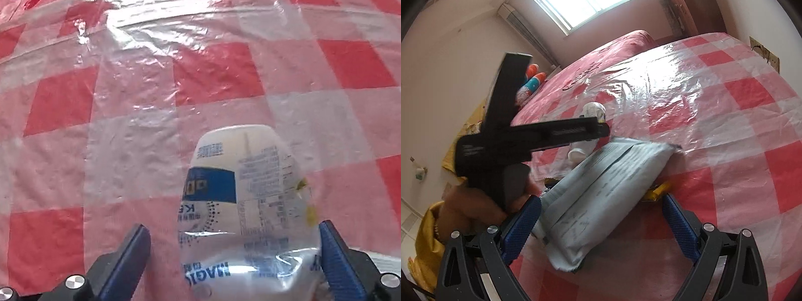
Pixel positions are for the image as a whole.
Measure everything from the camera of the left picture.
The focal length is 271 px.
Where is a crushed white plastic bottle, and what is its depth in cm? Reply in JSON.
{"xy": [245, 221], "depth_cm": 10.2}
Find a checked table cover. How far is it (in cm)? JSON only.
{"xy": [359, 62], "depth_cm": 18.9}
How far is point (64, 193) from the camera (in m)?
0.130
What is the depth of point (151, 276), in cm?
11.4
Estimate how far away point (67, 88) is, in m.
0.166
